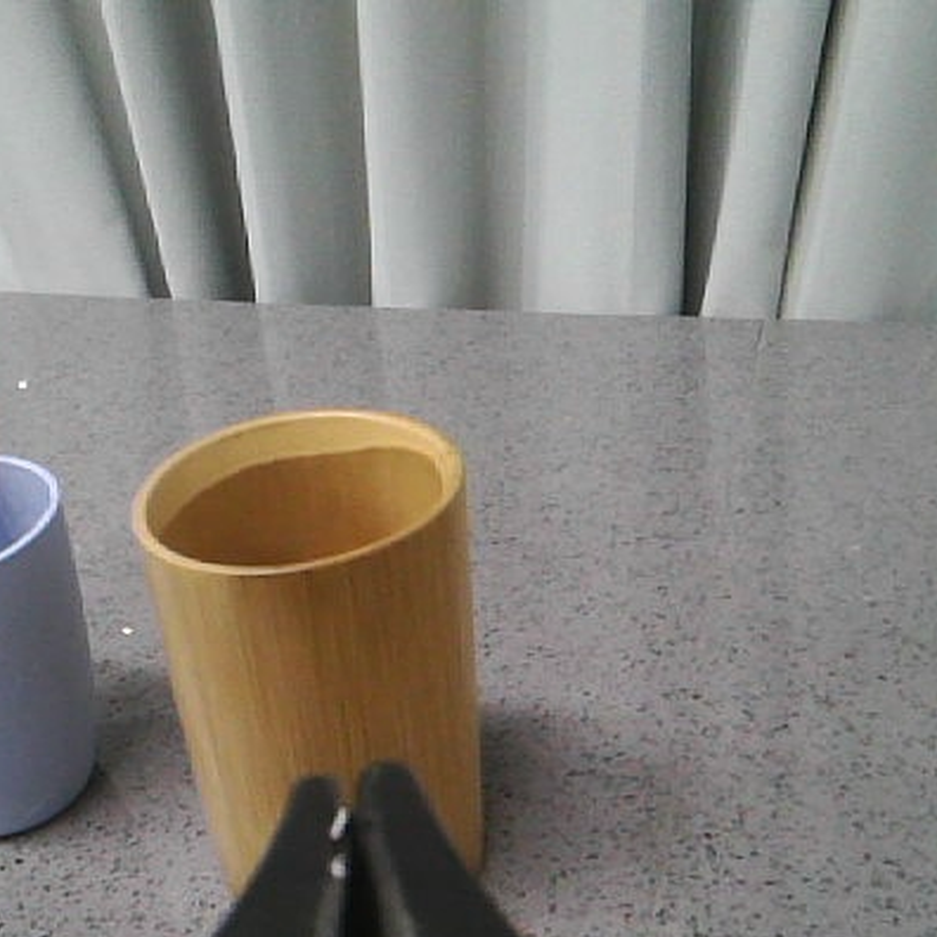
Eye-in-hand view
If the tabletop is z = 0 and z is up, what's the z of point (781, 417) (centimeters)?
Relative to the tabletop, the height of point (781, 417) is 0.0 cm.
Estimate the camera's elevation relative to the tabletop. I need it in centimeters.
The lens's height over the tabletop is 26.6 cm.
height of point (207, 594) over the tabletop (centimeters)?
Relative to the tabletop, the height of point (207, 594) is 12.2 cm.
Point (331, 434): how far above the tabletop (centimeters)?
Measured up from the tabletop, point (331, 434) is at 12.3 cm.
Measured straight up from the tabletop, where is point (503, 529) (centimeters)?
Point (503, 529) is 0.0 cm above the tabletop.
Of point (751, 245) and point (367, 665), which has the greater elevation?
Of point (751, 245) and point (367, 665), point (367, 665) is higher.
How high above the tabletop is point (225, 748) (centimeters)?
Relative to the tabletop, the height of point (225, 748) is 7.6 cm.
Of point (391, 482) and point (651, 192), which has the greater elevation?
The one that's higher is point (391, 482).
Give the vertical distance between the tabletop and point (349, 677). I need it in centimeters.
Measured up from the tabletop, point (349, 677) is at 9.8 cm.
